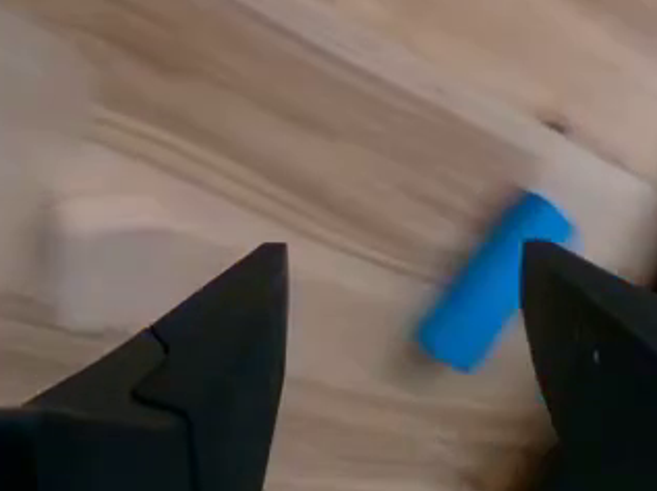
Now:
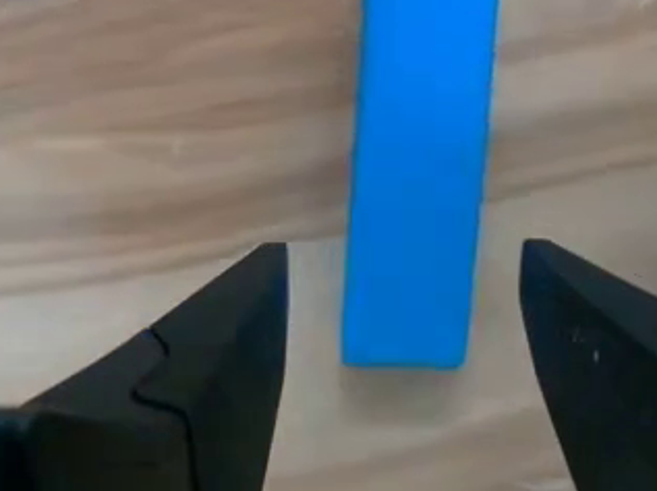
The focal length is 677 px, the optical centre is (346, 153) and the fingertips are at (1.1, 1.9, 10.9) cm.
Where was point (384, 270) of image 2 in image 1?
[465, 317]
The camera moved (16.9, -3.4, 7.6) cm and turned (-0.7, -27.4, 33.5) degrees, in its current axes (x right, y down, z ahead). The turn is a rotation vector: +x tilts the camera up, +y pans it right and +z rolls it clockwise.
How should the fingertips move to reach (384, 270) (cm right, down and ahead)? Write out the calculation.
In image 1: (465, 317)
Lens distortion: small
Without the rotation = (465, 317) rotated by (0.7, 27.4, -33.5) degrees = (940, 123)
Disparity in x = 940 − 384 = 556 px
Pixels from centre = 940 − 346 = 594 px
Depth = (focal length × move right − pixels from centre × move ahead) / disparity = (677 × 16.9 − 594 × 7.6) / 556 = (11441.3 − 4514.4) / 556 = 6926.9 / 556 = 12.5 cm
Right of the camera = (x − centre x) × depth / focal length = (384 − 346) × 12.5 / 677 = 0.7 cm
Down from the camera = (y − centre y) × depth / focal length = (270 − 153) × 12.5 / 677 = 2.2 cm
From the fingertips = (right, down, depth) − fingertips = (0.7, 2.2, 12.5) − (1.1, 1.9, 10.9) = (-0.4, 0.3, 1.6) cm
Between the fingers? maybe
